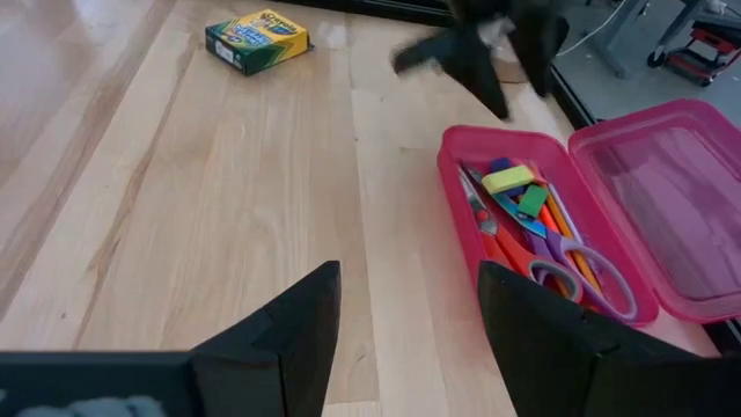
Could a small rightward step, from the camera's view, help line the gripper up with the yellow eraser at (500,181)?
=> yes
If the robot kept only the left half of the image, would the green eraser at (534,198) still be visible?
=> no
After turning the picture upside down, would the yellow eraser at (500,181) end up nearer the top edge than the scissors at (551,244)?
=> no
